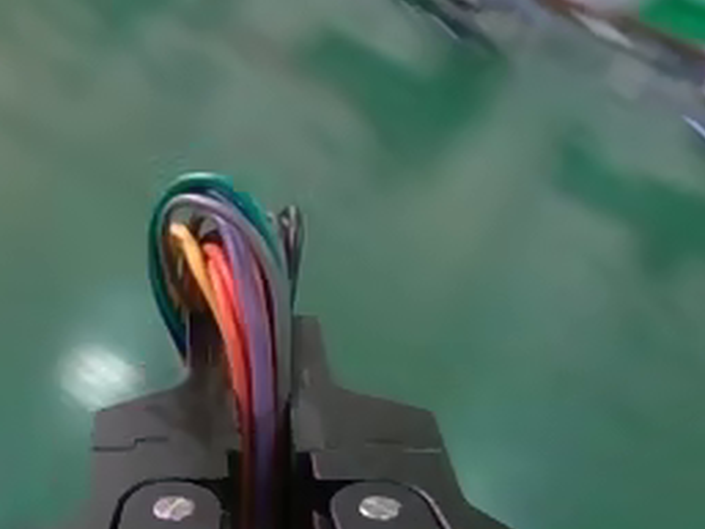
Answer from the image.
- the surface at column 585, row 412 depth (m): 2.6
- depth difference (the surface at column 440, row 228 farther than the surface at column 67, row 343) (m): 1.0
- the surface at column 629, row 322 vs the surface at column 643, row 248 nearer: surface at column 629, row 322
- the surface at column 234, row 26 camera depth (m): 4.0
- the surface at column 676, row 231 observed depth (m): 3.7
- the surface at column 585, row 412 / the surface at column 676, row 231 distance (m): 1.3
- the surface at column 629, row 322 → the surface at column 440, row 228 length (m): 0.5
